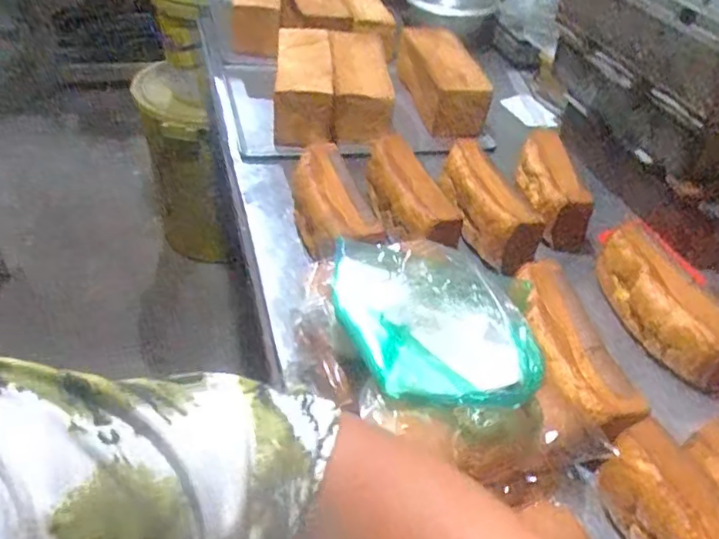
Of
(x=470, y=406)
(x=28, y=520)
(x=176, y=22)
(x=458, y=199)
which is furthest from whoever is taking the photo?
(x=176, y=22)

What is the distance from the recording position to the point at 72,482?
184 mm

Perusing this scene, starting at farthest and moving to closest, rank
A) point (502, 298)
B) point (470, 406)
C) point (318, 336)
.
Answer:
1. point (318, 336)
2. point (502, 298)
3. point (470, 406)

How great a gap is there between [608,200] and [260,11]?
807 mm

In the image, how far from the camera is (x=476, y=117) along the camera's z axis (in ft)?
3.346

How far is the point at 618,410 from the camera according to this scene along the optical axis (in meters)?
0.564

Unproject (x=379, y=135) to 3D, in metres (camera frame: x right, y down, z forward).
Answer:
(0.034, -0.228, 1.019)

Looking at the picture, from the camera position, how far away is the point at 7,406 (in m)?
0.187

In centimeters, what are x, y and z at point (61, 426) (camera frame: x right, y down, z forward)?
(-9.4, 5.0, 19.0)

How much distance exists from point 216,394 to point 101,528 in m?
0.070

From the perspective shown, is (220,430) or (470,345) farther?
(470,345)

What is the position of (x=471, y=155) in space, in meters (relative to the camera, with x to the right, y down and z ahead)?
(0.163, -0.166, 0.867)

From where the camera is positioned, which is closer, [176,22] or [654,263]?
[654,263]

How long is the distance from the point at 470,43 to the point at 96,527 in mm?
1340

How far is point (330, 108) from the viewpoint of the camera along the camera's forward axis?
3.126 feet

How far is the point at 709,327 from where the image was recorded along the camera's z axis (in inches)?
25.72

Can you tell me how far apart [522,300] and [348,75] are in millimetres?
501

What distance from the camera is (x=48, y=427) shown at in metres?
0.187

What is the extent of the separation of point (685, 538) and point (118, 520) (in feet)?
1.516

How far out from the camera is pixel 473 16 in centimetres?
130.1

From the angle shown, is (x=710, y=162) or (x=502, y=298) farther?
(x=710, y=162)

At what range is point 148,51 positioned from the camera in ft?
7.526

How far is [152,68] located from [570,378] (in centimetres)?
168.8
